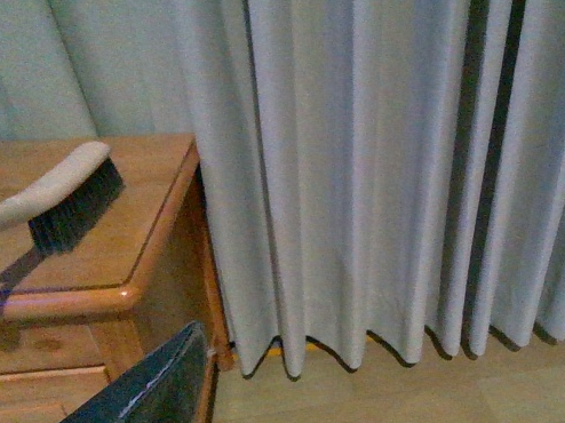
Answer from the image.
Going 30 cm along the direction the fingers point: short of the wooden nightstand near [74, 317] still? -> No.
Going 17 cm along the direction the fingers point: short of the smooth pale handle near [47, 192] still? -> Yes.
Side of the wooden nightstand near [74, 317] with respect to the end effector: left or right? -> Left.
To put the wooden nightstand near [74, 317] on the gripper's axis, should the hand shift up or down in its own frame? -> Down.
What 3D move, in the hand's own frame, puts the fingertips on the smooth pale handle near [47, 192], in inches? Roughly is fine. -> 11 in left, then 4 in down, then 12 in forward.
